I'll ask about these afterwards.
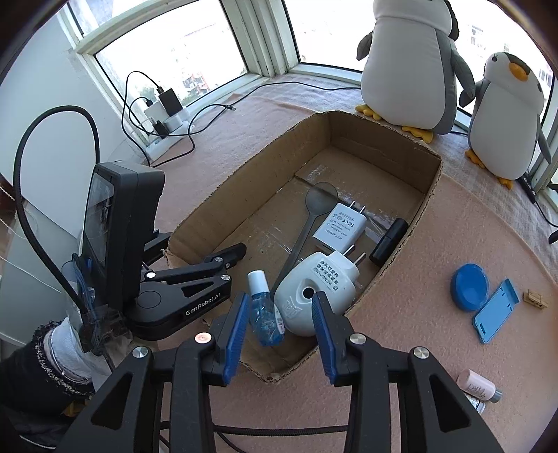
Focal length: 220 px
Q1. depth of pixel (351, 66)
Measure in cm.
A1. 38.3 centimetres

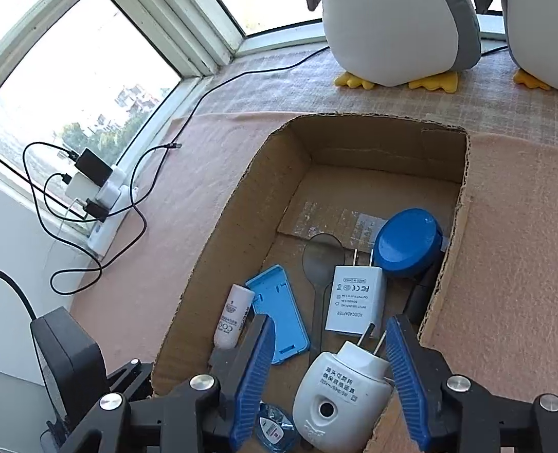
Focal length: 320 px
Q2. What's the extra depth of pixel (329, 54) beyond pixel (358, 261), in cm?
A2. 19.2 centimetres

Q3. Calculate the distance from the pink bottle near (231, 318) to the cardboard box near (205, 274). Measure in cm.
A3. 4.1 centimetres

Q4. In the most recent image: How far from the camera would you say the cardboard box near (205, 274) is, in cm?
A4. 24.5 centimetres

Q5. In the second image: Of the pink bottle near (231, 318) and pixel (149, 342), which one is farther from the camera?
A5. pixel (149, 342)

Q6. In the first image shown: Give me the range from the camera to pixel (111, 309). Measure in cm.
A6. 9.0 centimetres

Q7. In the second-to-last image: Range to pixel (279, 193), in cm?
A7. 26.4 centimetres

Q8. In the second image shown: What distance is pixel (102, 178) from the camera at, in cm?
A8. 48.4 centimetres

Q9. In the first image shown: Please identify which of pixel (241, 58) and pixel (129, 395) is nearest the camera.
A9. pixel (129, 395)

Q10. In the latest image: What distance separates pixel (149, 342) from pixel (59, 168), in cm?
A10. 34.5 centimetres

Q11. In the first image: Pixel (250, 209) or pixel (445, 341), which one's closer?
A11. pixel (445, 341)

